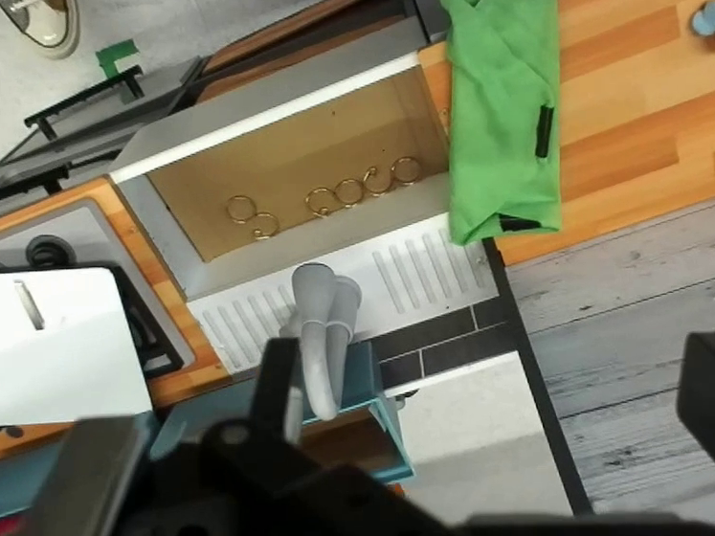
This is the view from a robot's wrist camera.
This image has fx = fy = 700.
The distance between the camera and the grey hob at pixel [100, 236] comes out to 73.1 centimeters.
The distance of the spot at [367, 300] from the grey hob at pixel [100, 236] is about 28.8 centimeters.
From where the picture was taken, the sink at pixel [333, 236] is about 79.3 centimeters away.
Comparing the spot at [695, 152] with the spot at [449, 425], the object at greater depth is the spot at [449, 425].
